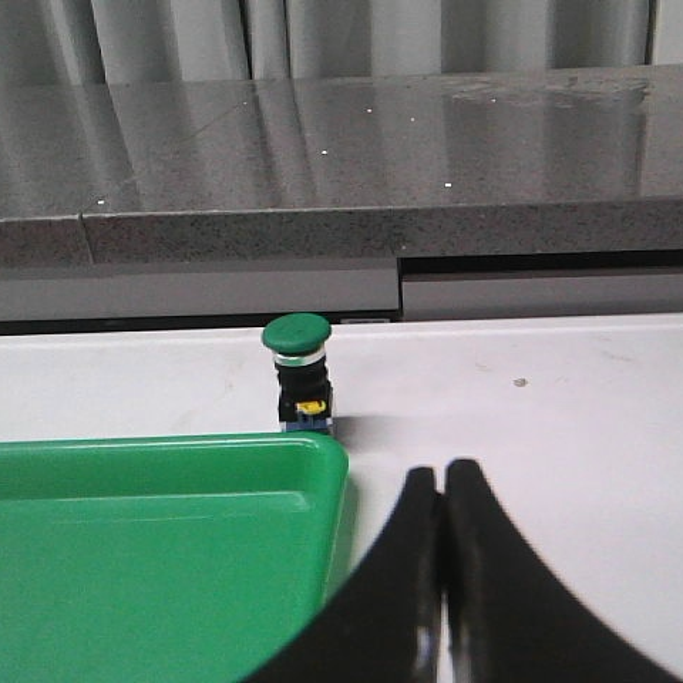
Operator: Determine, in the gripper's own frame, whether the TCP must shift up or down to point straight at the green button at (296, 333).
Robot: The gripper should go down.
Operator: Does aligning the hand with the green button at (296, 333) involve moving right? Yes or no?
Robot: no
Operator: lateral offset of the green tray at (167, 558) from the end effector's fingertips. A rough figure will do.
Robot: Estimate: 5 inches to the left.
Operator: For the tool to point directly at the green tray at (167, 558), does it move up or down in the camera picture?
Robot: Nudge it down.
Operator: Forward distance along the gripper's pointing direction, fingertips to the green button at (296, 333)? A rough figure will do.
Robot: Roughly 10 inches.
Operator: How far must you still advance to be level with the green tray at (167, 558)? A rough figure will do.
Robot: That'd be 7 inches.
